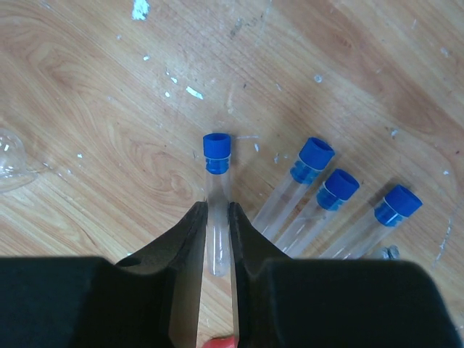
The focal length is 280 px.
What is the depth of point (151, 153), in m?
0.147
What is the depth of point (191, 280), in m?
0.080
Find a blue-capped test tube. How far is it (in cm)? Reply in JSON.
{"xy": [338, 188], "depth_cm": 12.2}
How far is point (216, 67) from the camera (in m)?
0.122
